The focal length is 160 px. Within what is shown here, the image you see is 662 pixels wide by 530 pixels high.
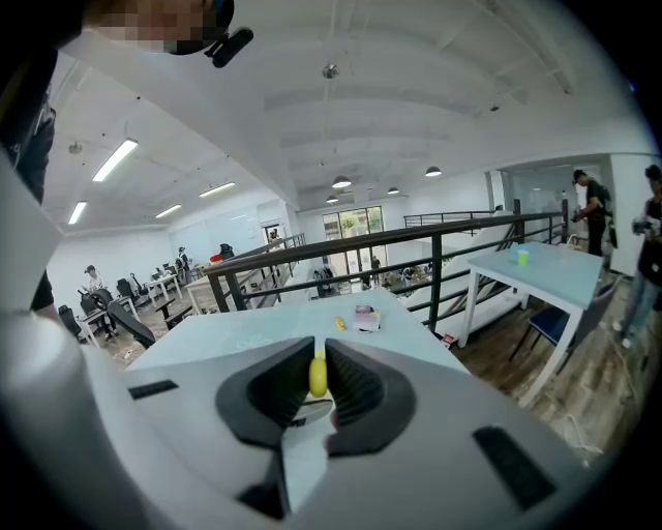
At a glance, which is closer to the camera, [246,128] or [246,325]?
[246,325]

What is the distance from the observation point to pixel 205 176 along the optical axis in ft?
12.108

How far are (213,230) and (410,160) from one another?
25.027 feet

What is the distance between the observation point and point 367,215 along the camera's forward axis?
656.4 cm

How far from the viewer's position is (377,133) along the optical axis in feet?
11.281

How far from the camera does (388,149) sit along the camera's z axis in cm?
427.8

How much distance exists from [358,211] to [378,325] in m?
6.652

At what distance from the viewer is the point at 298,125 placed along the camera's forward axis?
289.1 cm

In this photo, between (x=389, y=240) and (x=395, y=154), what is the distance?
18.742 ft

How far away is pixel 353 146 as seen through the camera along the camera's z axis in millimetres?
4031

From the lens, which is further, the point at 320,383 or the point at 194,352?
the point at 194,352

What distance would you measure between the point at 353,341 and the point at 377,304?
0.232m

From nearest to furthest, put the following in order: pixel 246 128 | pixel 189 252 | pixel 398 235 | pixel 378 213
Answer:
pixel 398 235 → pixel 246 128 → pixel 189 252 → pixel 378 213

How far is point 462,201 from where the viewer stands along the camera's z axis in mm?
3832

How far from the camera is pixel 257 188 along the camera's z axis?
4.482 m

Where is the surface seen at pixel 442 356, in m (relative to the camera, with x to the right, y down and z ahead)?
(0.309, 0.239, 0.308)

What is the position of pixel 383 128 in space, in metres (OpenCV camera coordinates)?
(1.644, -3.617, 3.264)

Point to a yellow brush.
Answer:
[319,374]
